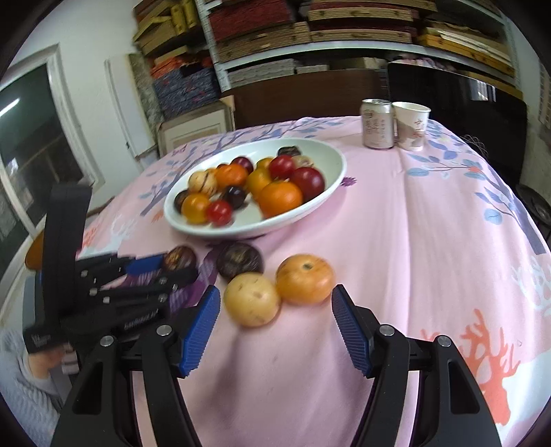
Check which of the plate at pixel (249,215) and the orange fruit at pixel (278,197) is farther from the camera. The plate
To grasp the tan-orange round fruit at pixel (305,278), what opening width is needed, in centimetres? 4.3 cm
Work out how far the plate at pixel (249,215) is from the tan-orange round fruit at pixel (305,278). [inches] 5.0 in
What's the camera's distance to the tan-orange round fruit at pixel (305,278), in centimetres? 14.5 cm
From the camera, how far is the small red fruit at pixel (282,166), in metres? 0.230 m
